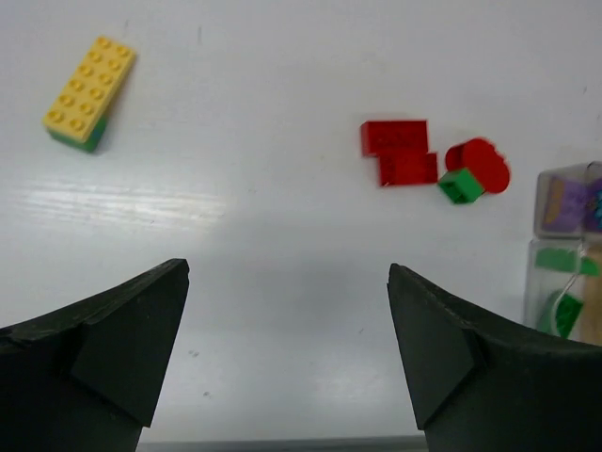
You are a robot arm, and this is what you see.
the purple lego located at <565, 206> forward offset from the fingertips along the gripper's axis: 191 millimeters
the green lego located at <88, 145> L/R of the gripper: left
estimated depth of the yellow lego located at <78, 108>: 293 millimeters
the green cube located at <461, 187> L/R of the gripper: right
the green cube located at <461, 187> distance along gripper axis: 181 millimeters
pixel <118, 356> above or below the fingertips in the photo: below
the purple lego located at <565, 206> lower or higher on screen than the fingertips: higher
